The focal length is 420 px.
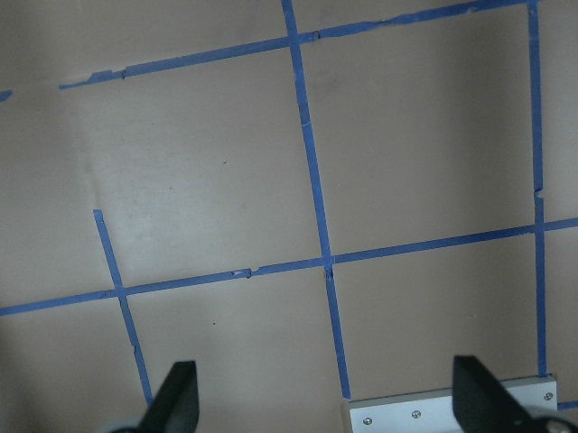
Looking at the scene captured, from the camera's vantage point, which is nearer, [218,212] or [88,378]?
[218,212]

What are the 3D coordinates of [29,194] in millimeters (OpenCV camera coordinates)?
(-295, -25, 472)

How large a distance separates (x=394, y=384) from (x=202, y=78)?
16.76 inches

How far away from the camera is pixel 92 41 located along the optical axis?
430 mm

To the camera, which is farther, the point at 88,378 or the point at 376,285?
the point at 88,378

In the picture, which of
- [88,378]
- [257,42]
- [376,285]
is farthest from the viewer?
[88,378]

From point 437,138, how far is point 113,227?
1.222 feet

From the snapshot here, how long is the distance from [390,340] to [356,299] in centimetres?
6.9

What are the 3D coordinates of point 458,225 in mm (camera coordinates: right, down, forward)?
(187, 10, 471)

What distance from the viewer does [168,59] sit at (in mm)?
433

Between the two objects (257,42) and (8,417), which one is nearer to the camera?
(257,42)

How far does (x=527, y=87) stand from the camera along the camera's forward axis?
43.3 centimetres

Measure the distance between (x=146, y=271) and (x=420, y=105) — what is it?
358mm

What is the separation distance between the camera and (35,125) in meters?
0.45

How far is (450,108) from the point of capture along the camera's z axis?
1.443ft

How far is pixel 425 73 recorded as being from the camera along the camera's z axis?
432 millimetres

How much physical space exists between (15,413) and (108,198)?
0.33 m

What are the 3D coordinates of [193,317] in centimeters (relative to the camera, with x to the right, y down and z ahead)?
(-11.7, 12.1, 50.5)

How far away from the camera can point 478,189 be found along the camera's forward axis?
460 mm

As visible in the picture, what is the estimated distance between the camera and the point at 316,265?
48.6cm

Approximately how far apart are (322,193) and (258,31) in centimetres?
18.0

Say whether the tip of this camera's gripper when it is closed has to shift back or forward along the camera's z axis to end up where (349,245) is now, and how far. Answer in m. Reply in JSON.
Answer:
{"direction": "forward", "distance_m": 0.319}

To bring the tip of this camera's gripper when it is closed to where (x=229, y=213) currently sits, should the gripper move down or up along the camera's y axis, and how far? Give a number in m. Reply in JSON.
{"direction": "up", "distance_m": 0.061}

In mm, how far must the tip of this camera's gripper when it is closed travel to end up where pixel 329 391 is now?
403

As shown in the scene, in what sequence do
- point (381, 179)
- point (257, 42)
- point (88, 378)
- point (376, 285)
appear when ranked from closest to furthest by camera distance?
point (257, 42) < point (381, 179) < point (376, 285) < point (88, 378)

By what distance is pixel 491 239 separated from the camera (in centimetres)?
47.4

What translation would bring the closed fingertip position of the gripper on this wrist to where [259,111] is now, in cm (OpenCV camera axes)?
(-4.5, -16.9, 28.4)
